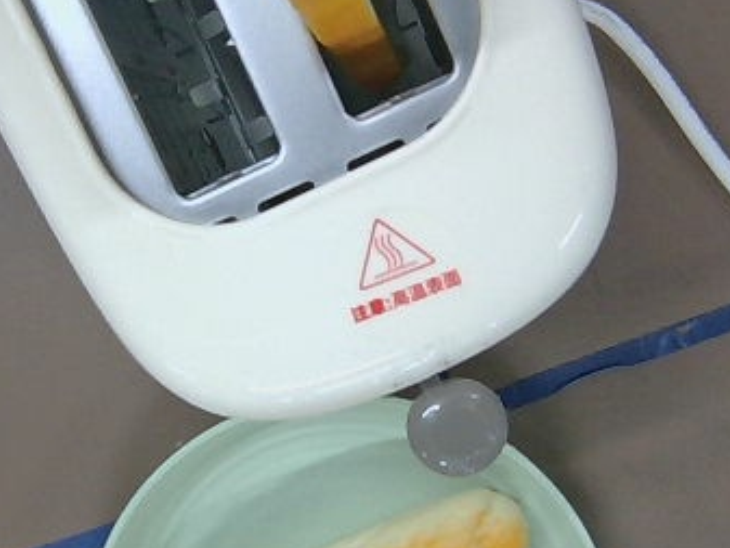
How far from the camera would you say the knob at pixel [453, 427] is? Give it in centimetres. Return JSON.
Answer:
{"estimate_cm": 24.1}
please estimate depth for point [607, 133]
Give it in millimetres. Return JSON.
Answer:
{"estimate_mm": 223}
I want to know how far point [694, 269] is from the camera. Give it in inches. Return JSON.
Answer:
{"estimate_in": 14.8}
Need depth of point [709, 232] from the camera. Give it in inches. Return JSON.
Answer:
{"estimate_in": 14.7}
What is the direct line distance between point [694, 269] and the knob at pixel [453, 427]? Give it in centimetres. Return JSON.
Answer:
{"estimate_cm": 17.2}
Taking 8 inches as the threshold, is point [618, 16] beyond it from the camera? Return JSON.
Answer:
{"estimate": true}
